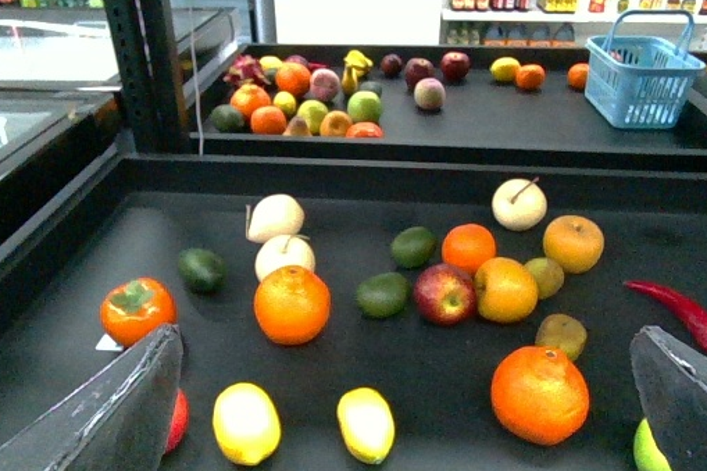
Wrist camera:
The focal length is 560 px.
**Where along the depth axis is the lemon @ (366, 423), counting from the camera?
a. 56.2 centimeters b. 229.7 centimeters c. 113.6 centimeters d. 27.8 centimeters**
a.

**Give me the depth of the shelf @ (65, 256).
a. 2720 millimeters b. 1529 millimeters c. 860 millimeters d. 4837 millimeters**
c.

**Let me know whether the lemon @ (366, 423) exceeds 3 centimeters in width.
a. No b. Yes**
b.

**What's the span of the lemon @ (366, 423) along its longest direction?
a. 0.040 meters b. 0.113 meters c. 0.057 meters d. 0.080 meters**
d.

